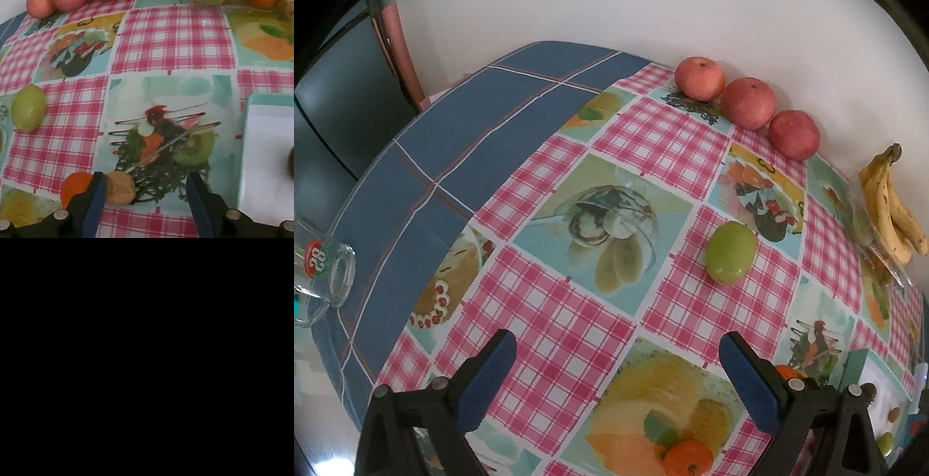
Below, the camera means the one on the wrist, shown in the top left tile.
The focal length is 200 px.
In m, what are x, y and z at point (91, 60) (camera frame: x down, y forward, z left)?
(-0.066, 0.214, 0.063)

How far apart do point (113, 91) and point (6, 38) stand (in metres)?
0.370

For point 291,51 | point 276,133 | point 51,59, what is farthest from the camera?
point 51,59

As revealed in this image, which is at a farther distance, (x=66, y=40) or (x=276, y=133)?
(x=66, y=40)

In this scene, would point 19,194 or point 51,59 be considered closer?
point 19,194

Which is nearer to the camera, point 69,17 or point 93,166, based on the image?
point 93,166

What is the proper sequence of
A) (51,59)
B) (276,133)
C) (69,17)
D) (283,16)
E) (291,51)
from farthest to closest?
(69,17) → (51,59) → (283,16) → (291,51) → (276,133)

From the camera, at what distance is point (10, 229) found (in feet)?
0.191

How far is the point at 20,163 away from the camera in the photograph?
18.3 cm

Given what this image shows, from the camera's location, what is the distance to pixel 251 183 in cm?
12.3

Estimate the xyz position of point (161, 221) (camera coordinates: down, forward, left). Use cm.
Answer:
(7.4, 13.0, -1.1)

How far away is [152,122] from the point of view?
166 mm

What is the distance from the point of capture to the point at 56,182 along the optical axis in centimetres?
16.3

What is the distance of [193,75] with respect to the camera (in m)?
0.171

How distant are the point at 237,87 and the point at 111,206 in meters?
0.142

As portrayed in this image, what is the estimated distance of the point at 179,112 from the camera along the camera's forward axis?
16.3 cm

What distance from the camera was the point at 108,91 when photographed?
0.189 metres

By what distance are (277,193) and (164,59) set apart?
0.504 feet

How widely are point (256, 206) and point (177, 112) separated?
97 millimetres

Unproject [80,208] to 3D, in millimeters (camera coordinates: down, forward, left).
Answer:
(40, 80, 30)

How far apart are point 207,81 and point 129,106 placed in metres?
0.072

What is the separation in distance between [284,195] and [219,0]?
214 mm

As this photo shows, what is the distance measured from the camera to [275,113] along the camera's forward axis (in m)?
0.132
